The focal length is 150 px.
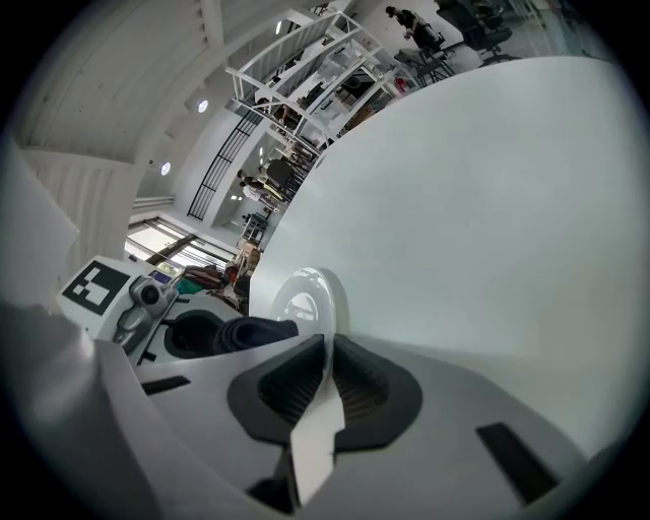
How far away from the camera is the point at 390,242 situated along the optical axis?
0.128 metres

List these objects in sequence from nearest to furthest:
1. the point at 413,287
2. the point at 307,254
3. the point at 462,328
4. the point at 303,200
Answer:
1. the point at 462,328
2. the point at 413,287
3. the point at 307,254
4. the point at 303,200

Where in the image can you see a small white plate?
[301, 295]

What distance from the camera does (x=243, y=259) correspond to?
303.5 cm

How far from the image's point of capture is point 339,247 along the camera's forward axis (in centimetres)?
18.9

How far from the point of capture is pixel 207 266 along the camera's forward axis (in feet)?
9.639

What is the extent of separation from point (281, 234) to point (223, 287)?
3357 millimetres

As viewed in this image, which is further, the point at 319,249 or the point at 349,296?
the point at 319,249

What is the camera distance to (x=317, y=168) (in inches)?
18.40

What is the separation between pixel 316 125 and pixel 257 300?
1.839m

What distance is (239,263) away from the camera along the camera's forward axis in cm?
285.8

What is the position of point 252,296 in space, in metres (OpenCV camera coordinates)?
(-0.251, 0.118, 0.478)

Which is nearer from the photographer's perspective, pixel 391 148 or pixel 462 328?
pixel 462 328

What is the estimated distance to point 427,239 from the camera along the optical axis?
0.100m

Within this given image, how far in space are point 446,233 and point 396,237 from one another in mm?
42

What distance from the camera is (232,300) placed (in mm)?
2688

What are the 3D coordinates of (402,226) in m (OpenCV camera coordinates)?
(0.065, -0.029, 0.123)

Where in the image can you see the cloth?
(251,332)

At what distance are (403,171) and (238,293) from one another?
9.071 feet
